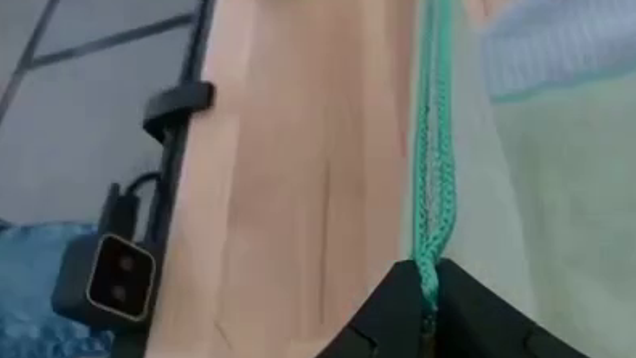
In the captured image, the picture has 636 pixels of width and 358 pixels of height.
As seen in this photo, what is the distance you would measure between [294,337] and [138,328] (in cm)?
10.1

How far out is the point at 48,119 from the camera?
1.871 metres

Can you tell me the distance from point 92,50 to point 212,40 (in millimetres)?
1735

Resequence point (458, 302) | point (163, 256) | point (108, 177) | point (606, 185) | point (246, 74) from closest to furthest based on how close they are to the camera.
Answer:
point (458, 302)
point (606, 185)
point (163, 256)
point (246, 74)
point (108, 177)

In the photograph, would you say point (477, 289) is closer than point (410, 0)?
Yes

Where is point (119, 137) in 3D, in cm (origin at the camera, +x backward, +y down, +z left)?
(-166.2, -12.7, 60.1)

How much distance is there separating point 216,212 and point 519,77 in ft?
0.688

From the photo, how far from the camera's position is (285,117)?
36.9cm

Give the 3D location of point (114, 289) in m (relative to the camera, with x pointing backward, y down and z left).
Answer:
(-0.304, 0.063, 0.113)

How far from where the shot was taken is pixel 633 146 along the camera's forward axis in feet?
0.843

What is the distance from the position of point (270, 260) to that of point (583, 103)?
0.663ft

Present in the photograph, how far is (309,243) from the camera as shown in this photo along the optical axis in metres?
0.310

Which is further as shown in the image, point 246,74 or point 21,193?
point 21,193

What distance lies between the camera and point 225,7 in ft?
1.532

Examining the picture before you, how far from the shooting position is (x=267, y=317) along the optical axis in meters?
0.296

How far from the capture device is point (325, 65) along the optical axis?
381 mm

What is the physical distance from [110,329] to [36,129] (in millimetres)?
1785

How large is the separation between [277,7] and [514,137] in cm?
23.9

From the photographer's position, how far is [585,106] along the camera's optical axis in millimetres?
279

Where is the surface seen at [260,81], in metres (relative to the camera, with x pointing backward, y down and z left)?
(-0.399, -0.073, 0.041)

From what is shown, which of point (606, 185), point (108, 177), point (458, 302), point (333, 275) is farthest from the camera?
point (108, 177)

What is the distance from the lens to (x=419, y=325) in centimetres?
7.5
